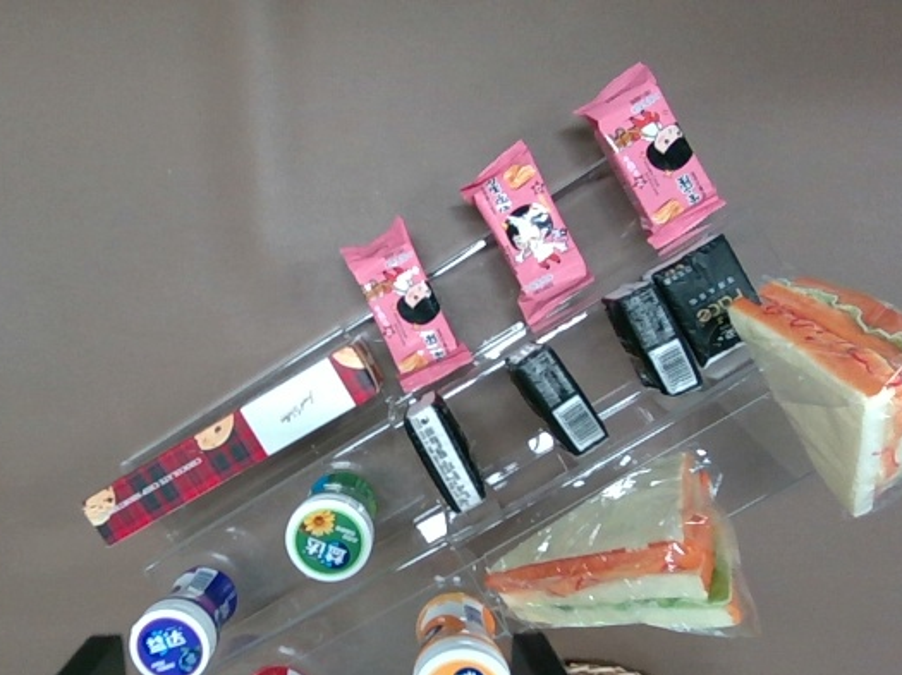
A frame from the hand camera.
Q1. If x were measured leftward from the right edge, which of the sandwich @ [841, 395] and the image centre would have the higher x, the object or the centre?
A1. the centre

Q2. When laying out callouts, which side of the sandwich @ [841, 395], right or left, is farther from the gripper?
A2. right

